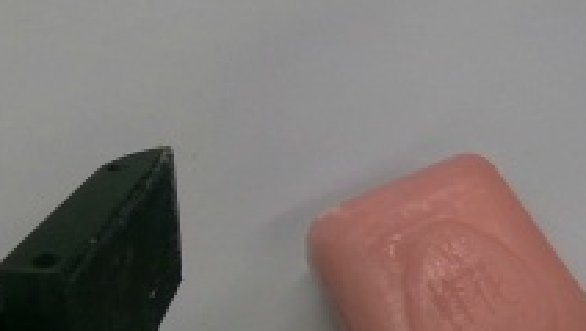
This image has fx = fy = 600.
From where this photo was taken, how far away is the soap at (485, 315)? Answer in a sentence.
The soap at (485, 315) appears at a camera distance of 12.9 centimeters.
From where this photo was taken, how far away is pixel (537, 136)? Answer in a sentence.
Pixel (537, 136) appears at a camera distance of 18.7 centimeters.
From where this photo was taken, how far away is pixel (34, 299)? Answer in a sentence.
Pixel (34, 299) appears at a camera distance of 6.7 centimeters.
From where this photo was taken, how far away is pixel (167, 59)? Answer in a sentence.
Pixel (167, 59) appears at a camera distance of 20.9 centimeters.
